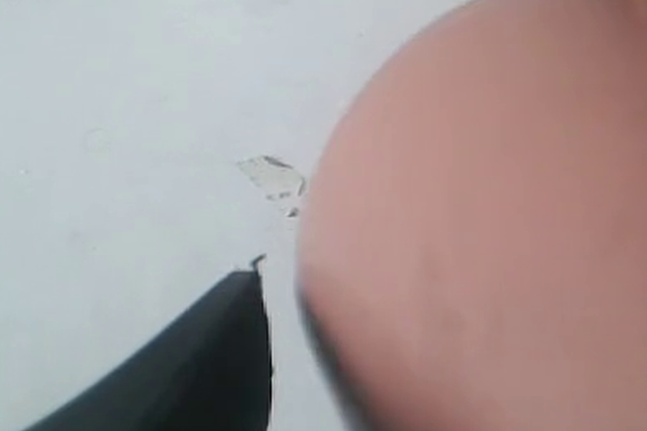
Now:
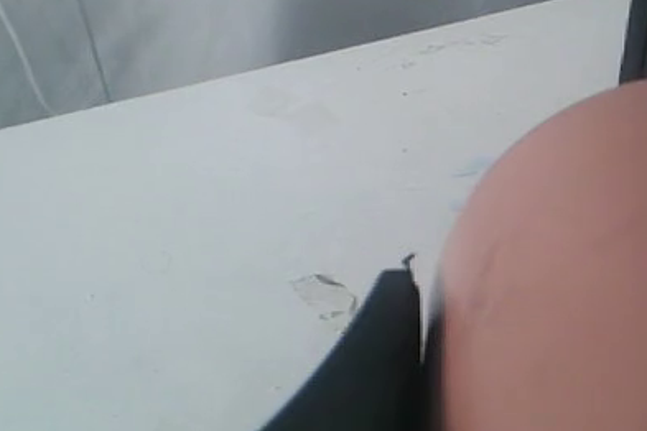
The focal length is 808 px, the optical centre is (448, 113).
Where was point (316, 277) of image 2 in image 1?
[265, 158]
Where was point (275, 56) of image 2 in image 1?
out of view
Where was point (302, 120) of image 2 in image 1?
[252, 1]
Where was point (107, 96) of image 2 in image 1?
out of view
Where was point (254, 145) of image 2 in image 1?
[200, 25]
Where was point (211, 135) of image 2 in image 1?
[155, 13]
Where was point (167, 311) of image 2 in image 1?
[106, 190]
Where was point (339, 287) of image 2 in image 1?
[288, 168]
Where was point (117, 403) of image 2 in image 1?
[54, 279]
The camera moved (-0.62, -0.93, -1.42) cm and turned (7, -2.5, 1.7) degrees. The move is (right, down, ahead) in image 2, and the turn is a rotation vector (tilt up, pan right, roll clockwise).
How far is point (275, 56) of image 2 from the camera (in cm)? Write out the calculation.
In image 1: out of view, so can't triangulate
Estimated depth ~ 69.9 cm
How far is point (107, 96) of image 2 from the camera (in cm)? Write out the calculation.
In image 1: out of view, so can't triangulate
Estimated depth ~ 66.3 cm
